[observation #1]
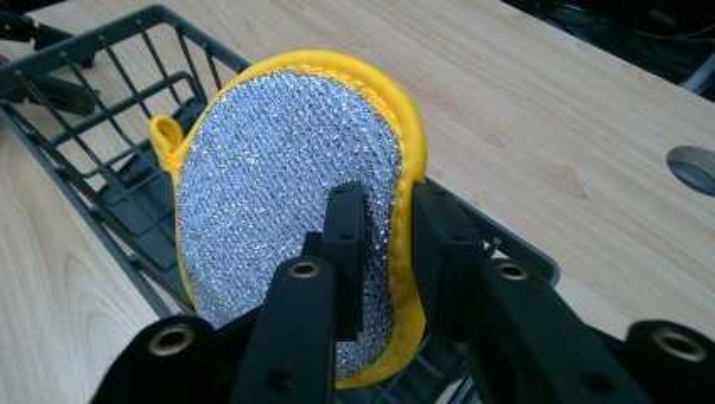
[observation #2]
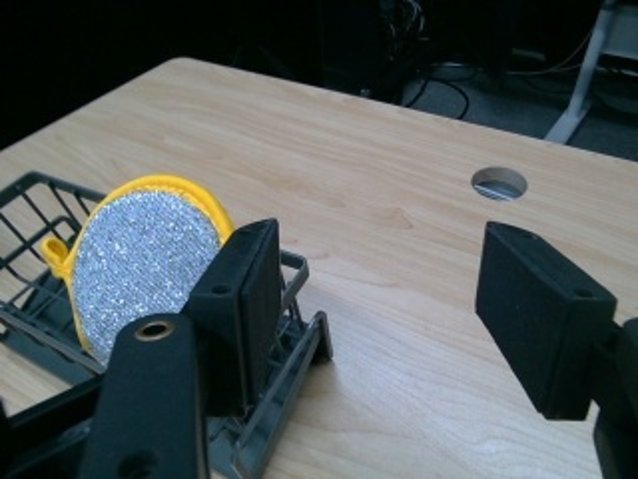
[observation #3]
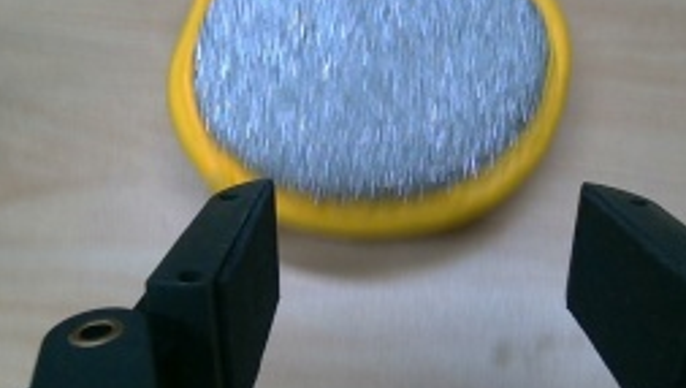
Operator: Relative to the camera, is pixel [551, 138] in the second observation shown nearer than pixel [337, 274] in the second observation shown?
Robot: no
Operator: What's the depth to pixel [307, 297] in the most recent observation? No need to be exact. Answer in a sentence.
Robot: Pixel [307, 297] in the most recent observation appears at a camera distance of 6 in.
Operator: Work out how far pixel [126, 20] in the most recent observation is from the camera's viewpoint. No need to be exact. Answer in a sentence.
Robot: In camera coordinates, pixel [126, 20] in the most recent observation has a depth of 9 in.
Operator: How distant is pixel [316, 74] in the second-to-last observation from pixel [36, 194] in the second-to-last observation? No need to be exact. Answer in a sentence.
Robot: The straight-line distance between pixel [36, 194] in the second-to-last observation and pixel [316, 74] in the second-to-last observation is 48 in.
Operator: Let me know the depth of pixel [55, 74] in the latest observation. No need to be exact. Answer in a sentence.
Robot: The estimated depth of pixel [55, 74] in the latest observation from the camera is 9 in.
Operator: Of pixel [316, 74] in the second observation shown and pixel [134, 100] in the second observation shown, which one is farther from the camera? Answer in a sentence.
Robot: As for pixel [134, 100] in the second observation shown and pixel [316, 74] in the second observation shown, the farther away is pixel [316, 74] in the second observation shown.
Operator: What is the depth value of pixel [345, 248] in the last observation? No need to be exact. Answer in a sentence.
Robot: The z-distance from the camera to pixel [345, 248] in the last observation is 7 in.
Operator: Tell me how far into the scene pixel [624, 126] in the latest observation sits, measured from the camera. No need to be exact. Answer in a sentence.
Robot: The camera's distance to pixel [624, 126] in the latest observation comes out to 7 in.
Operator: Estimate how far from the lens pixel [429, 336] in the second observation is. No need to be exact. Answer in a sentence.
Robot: Pixel [429, 336] in the second observation is at a depth of 11 in.
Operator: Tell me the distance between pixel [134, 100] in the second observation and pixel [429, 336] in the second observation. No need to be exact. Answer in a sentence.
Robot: The distance of pixel [134, 100] in the second observation from pixel [429, 336] in the second observation is about 21 in.
